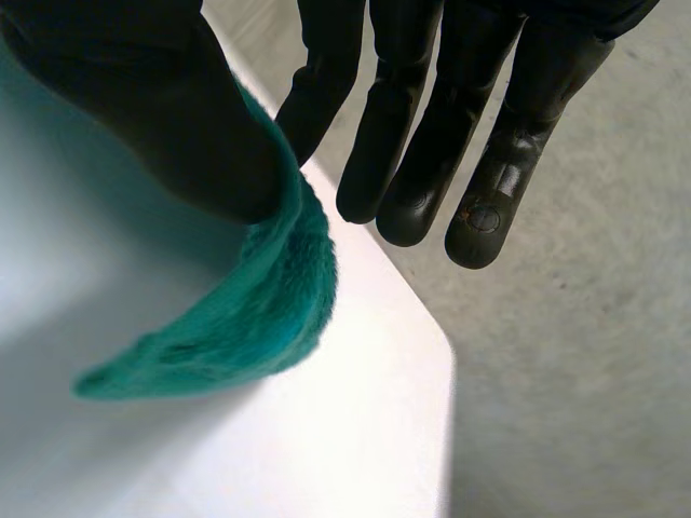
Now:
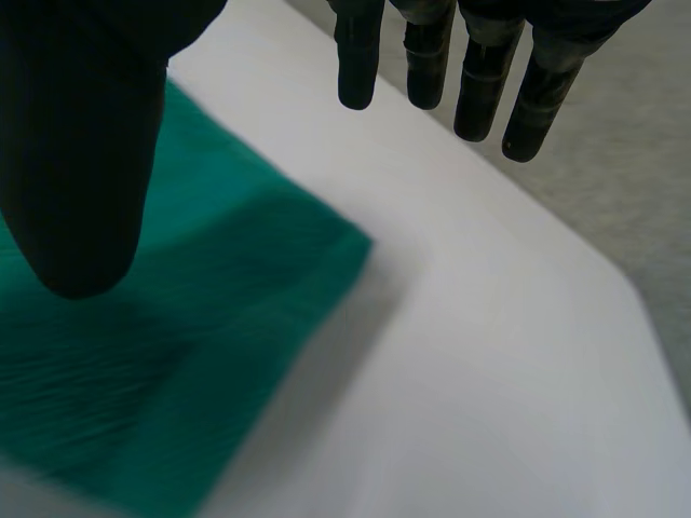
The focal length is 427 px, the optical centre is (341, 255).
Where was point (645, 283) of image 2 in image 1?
[464, 351]
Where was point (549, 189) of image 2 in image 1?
[413, 269]
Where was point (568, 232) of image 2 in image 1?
[419, 304]
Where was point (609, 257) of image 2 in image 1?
[444, 328]
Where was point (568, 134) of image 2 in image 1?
[432, 234]
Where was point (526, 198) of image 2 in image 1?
[395, 271]
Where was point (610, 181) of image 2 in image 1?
[454, 274]
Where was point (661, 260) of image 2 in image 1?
[477, 337]
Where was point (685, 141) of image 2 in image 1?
[502, 260]
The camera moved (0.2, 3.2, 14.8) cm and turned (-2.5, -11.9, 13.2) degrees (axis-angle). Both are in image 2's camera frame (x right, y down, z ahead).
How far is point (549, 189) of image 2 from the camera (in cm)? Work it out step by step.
In image 1: (413, 269)
Lens distortion: small
With the camera's turn undone = (413, 269) rotated by (2.5, 11.9, -13.2) degrees = (507, 222)
Disparity in x = 507 - 549 = -42 px
Pixels from centre = 507 - 341 = 166 px
Depth = (focal length * move right - pixels from centre * move ahead) / disparity = (427 * 0.2 - 166 * 14.8) / (-42) = (85.4 - 2456.8) / (-42) = -2371.4 / (-42) = 56.5 cm
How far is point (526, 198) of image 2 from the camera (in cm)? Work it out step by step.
In image 1: (395, 271)
Lens distortion: small
With the camera's turn undone = (395, 271) rotated by (2.5, 11.9, -13.2) degrees = (488, 229)
Disparity in x = 488 - 526 = -38 px
Pixels from centre = 488 - 341 = 147 px
Depth = (focal length * move right - pixels from centre * move ahead) / disparity = (427 * 0.2 - 147 * 14.8) / (-38) = (85.4 - 2175.6) / (-38) = -2090.2 / (-38) = 55.0 cm
